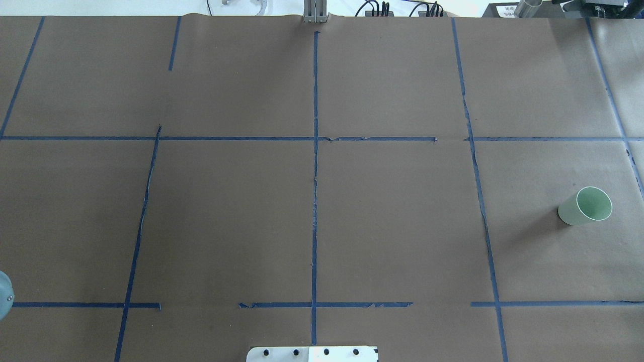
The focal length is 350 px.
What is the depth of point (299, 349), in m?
0.71
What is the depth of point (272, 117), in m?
0.92
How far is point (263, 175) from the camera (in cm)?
85.8
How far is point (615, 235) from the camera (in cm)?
81.7
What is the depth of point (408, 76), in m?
0.97
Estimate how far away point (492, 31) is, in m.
1.02
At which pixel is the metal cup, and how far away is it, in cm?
(526, 8), 107.6 cm
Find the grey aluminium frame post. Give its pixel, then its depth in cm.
(314, 11), 99.4 cm
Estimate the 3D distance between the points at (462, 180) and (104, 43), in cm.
104.2
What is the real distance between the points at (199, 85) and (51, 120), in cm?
38.5
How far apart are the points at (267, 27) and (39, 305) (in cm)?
88.1
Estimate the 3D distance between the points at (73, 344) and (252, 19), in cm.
91.6
